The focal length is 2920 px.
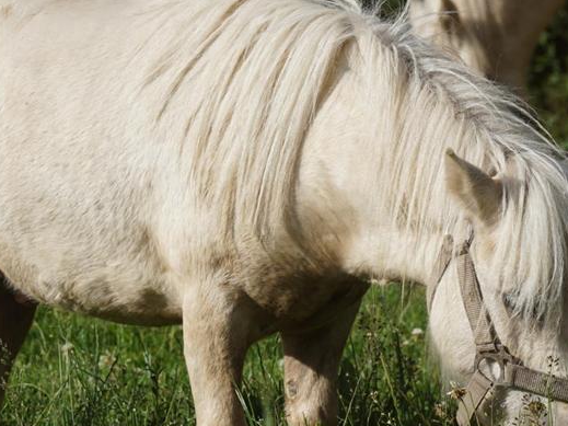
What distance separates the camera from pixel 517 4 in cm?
1571

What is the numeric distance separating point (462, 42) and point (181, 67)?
7.91 meters

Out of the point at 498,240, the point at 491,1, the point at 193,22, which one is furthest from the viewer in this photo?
the point at 491,1

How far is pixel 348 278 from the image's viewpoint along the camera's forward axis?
7228mm

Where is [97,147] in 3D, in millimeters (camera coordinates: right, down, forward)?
(-472, -167, 7403)

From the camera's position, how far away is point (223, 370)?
7.12 metres

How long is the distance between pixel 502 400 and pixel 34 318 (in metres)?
3.70

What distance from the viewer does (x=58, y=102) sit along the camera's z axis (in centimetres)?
759

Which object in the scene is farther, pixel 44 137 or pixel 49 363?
pixel 49 363

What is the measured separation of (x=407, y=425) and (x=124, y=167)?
1.68 metres

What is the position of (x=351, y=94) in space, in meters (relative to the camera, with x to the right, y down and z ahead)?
(0.16, -0.28, 6.92)

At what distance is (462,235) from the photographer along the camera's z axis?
21.2 ft

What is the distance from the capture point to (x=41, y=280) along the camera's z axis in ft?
25.5

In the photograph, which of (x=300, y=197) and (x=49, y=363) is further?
(x=49, y=363)

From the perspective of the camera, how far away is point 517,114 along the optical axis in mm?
7388

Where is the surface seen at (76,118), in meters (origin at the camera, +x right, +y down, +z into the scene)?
(-0.54, -0.24, 7.51)

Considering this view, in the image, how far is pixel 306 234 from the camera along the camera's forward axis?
22.8 feet

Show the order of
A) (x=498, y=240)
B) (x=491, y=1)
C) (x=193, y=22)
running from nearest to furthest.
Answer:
(x=498, y=240) → (x=193, y=22) → (x=491, y=1)

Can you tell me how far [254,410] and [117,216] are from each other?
181 cm

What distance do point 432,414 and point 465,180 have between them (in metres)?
2.52

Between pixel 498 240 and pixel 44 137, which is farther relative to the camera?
pixel 44 137

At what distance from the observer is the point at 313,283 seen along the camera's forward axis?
717 centimetres

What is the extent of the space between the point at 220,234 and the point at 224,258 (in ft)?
0.20
